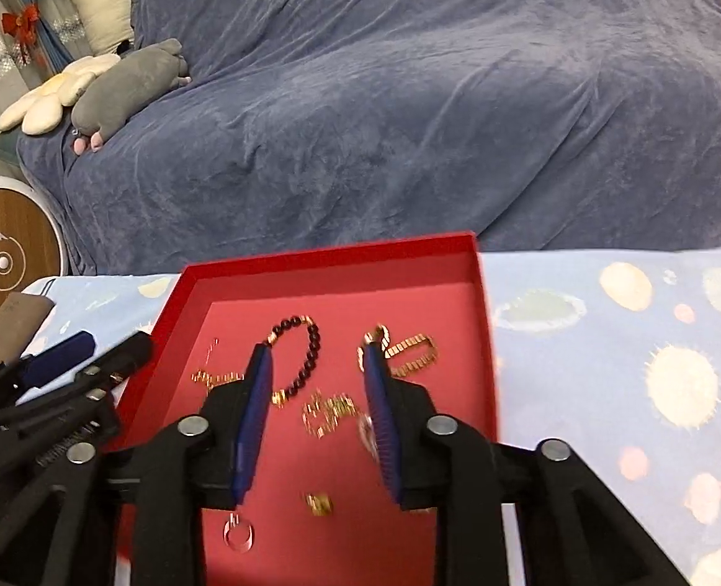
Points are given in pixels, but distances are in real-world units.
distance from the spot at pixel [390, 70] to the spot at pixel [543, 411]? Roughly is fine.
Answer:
65cm
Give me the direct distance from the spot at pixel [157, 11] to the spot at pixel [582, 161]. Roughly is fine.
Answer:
150cm
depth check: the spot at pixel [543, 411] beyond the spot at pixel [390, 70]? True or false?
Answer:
false
